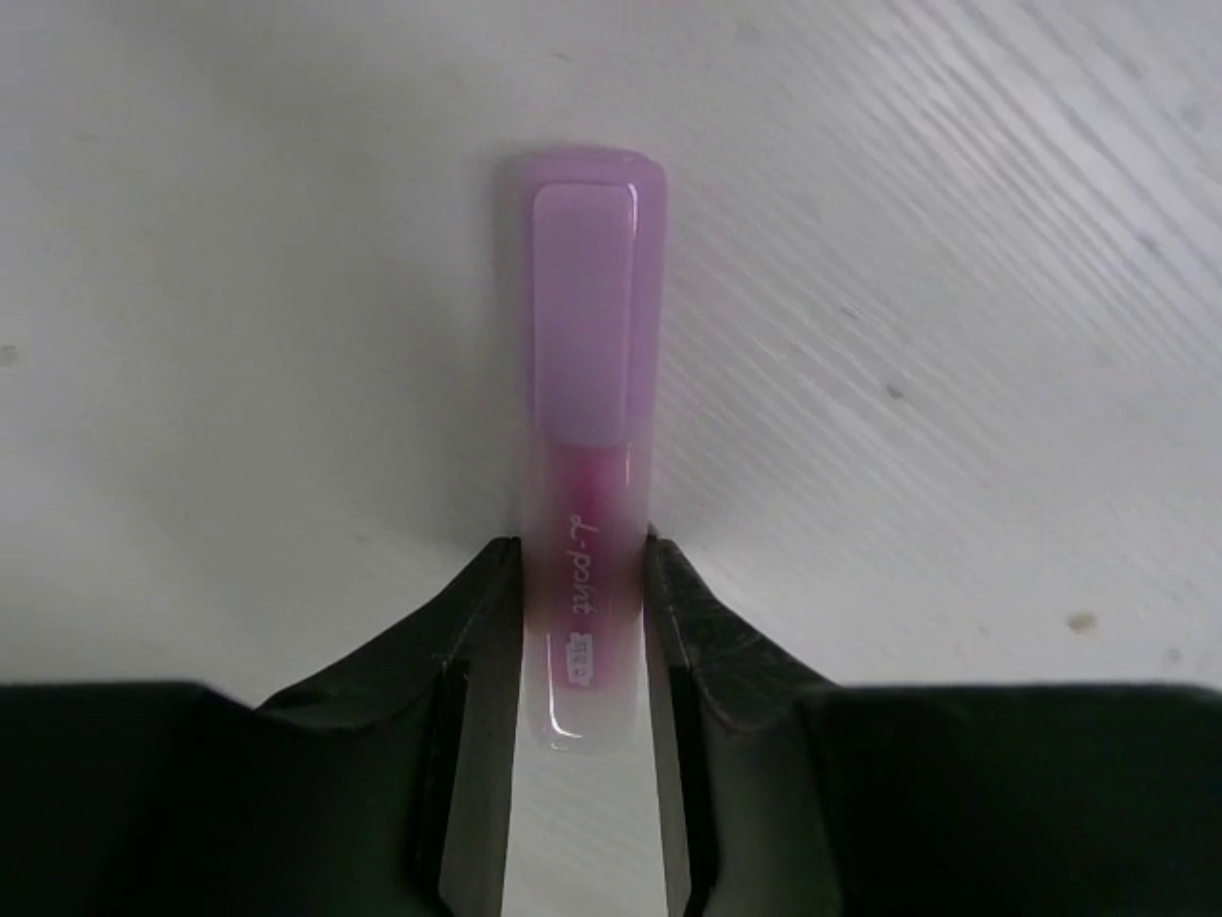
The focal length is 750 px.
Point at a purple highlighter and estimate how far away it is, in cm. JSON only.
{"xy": [592, 201], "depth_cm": 11.1}
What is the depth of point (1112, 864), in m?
0.029
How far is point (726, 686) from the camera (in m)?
0.075
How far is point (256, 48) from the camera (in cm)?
11.5
